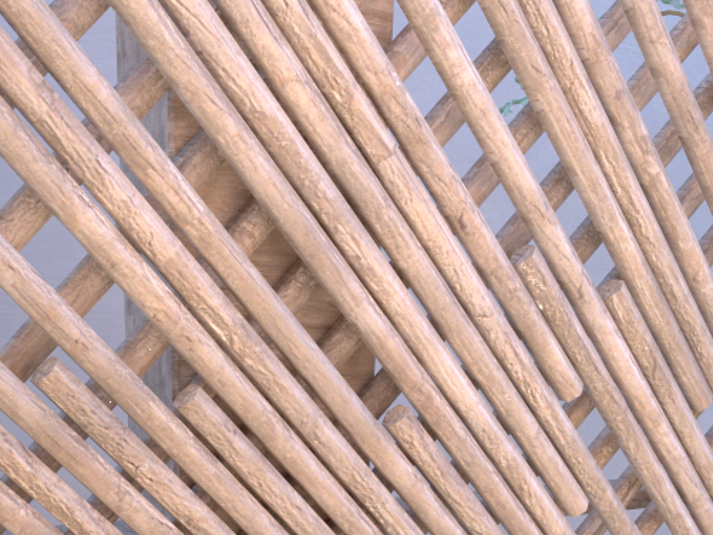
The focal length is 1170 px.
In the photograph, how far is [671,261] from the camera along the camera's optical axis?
152cm

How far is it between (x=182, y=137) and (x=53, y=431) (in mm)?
322

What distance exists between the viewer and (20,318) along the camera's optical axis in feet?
8.72

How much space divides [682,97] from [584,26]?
0.55ft

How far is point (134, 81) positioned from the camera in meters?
1.23

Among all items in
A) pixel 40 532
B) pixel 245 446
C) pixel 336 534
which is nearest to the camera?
pixel 40 532

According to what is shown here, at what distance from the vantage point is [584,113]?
1.43 metres

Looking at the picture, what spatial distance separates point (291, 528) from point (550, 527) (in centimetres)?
37

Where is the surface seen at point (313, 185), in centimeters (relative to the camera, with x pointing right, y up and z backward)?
(-4, 7, -126)

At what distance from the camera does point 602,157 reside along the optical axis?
1453 mm

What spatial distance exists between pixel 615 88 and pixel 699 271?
256 millimetres

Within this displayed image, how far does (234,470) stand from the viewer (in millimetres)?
1250

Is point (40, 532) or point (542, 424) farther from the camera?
point (542, 424)

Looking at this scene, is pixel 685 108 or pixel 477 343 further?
pixel 685 108

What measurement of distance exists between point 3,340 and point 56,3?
5.18 feet

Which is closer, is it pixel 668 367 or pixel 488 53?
pixel 488 53

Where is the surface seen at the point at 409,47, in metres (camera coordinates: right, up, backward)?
(0.06, 0.21, -1.37)

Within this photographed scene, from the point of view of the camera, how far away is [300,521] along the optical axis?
50.0 inches

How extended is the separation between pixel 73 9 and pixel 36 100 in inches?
4.4

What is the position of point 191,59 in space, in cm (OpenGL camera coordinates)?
(-14, 16, -119)

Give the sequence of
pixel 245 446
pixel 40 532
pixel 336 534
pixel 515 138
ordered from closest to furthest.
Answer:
pixel 40 532 → pixel 245 446 → pixel 336 534 → pixel 515 138

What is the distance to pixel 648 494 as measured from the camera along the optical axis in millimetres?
1584

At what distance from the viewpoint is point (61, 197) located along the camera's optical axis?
1127 mm
